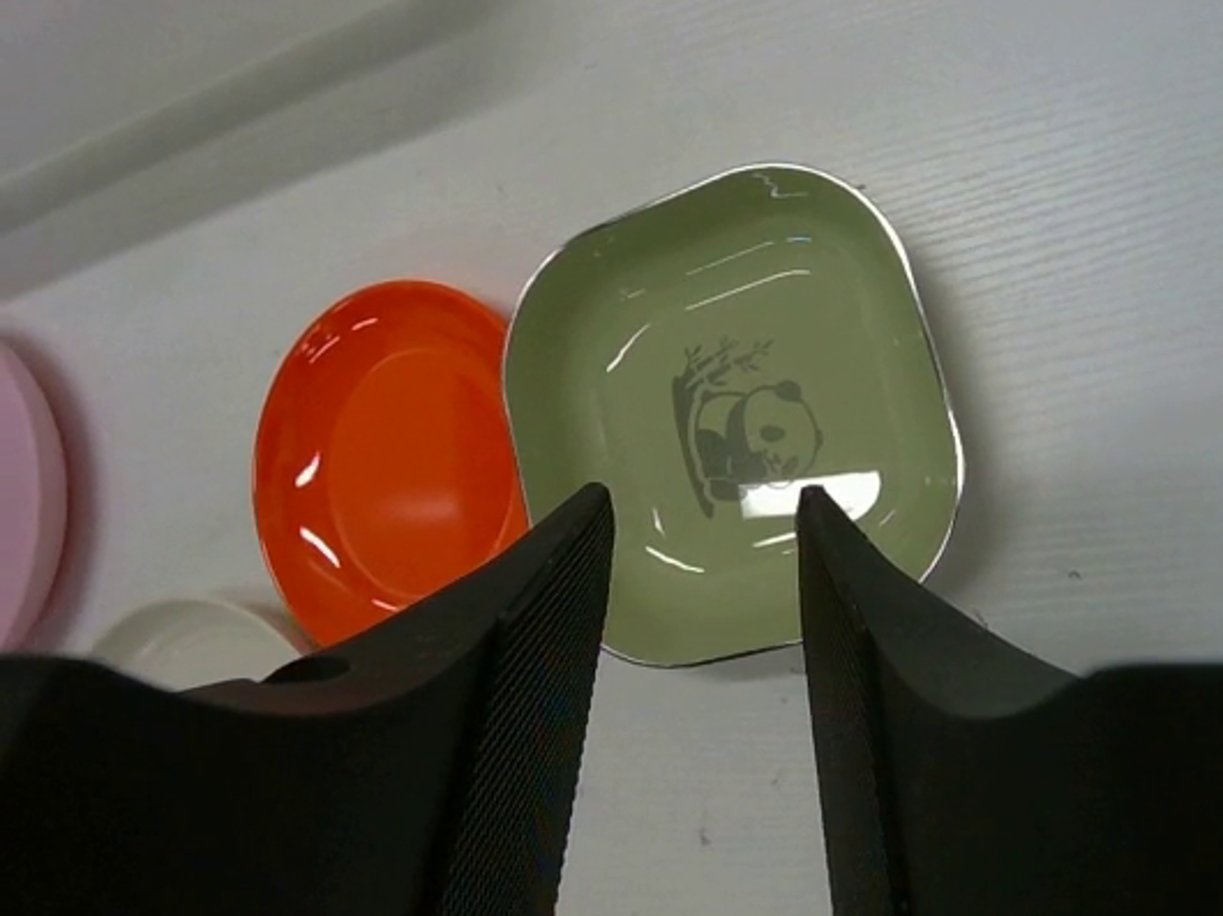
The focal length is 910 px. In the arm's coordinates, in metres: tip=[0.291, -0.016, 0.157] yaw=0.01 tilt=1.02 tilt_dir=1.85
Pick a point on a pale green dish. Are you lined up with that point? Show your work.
Pale green dish: pixel (721, 351)
Where the gripper would land, going straight down: (899, 493)
Error right in the picture ≈ -0.062 m
Error up in the picture ≈ 0.047 m
Picture right, in the arm's axes = (cos(yaw), sin(yaw)) = (cos(0.01), sin(0.01)) = (1.000, 0.010)
Picture up, in the arm's axes = (-sin(yaw), cos(yaw)) = (-0.010, 1.000)
Move = error right × picture right + error up × picture up = -0.062 × (1.000, 0.010) + 0.047 × (-0.010, 1.000) = (-0.062, 0.046) m
New position = tip + move = (0.291, -0.016) + (-0.062, 0.046) = (0.229, 0.030) m
Distance to move = √((-0.062)² + 0.046²) = 0.077 m
Lined up (within 0.02 m)? 0.077 ≥ 0.02, so no
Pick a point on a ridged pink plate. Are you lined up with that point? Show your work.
Ridged pink plate: pixel (33, 471)
Where the gripper would land, going straight down: (899, 493)
Error right in the picture ≈ -0.421 m
Error up in the picture ≈ 0.002 m
Picture right, in the arm's axes = (cos(yaw), sin(yaw)) = (cos(0.01), sin(0.01)) = (1.000, 0.010)
Picture up, in the arm's axes = (-sin(yaw), cos(yaw)) = (-0.010, 1.000)
Move = error right × picture right + error up × picture up = -0.421 × (1.000, 0.010) + 0.002 × (-0.010, 1.000) = (-0.421, -0.002) m
New position = tip + move = (0.291, -0.016) + (-0.421, -0.002) = (-0.130, -0.018) m
Distance to move = √((-0.421)² + (-0.002)²) = 0.421 m
Lined up (within 0.02 m)? 0.421 ≥ 0.02, so no
